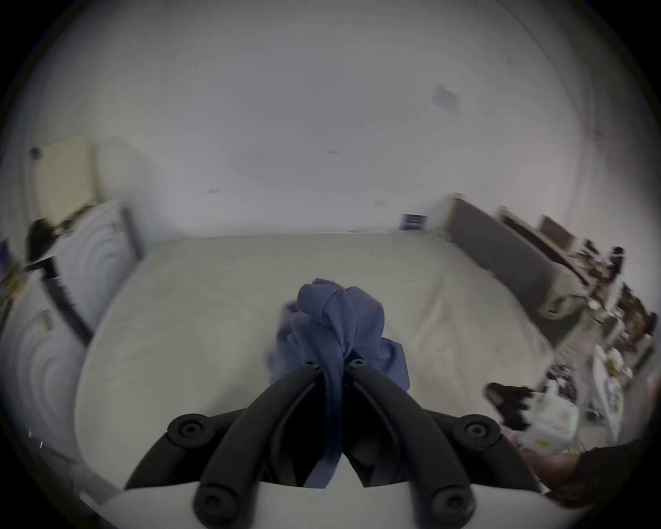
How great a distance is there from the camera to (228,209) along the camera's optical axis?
98.2cm

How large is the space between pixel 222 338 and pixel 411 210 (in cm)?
127.7

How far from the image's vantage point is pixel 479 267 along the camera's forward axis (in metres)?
1.003

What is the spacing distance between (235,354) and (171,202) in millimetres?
983

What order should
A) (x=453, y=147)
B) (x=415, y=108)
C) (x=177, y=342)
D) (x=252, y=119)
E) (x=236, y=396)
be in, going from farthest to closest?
1. (x=453, y=147)
2. (x=415, y=108)
3. (x=252, y=119)
4. (x=177, y=342)
5. (x=236, y=396)

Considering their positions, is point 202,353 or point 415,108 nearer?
point 202,353

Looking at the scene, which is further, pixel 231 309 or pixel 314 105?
pixel 314 105

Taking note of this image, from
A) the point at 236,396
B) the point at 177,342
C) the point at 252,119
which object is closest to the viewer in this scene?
the point at 236,396

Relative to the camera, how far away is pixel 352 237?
1.157 m

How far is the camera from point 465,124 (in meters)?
0.888

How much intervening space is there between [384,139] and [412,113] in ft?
0.822

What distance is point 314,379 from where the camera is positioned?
0.265ft

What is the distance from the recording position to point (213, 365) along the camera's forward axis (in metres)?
0.435

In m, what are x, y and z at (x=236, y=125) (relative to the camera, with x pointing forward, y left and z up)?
(0.739, 0.470, 0.691)

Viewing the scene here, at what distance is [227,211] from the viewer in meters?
0.990

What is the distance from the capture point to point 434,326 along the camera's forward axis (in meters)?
0.652

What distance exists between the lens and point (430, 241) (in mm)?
1255

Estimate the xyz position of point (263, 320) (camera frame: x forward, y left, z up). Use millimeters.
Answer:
(589, 215, -178)

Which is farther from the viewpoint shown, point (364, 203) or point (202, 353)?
point (364, 203)

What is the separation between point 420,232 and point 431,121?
2.579ft

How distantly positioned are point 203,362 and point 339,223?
1.003 metres

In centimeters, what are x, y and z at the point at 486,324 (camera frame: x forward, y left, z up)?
(66.9, -69.4, -26.3)

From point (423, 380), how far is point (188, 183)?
1380mm
